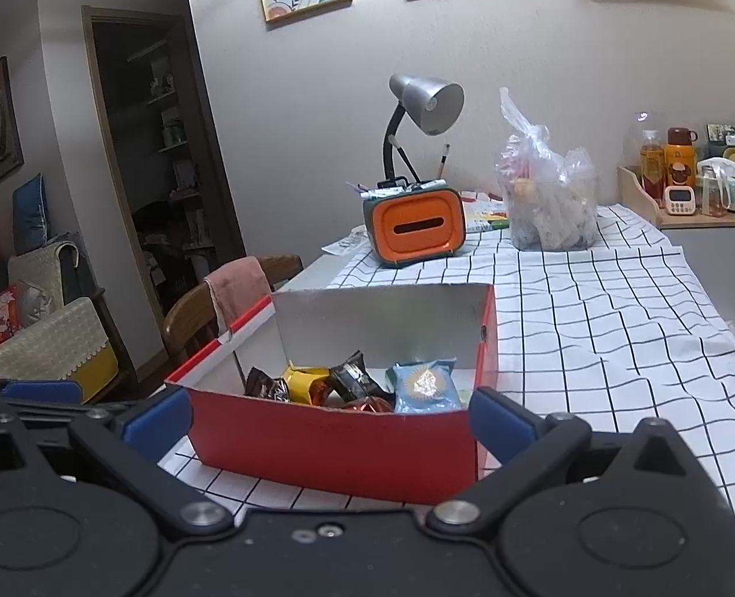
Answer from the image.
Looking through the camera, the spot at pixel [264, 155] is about 132 centimetres away.
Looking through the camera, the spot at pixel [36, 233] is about 175 centimetres away.
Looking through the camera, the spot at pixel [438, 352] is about 49 centimetres away.
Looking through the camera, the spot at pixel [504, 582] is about 4 centimetres away.
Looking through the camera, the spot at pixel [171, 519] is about 5 centimetres away.
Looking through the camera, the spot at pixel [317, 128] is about 123 centimetres away.
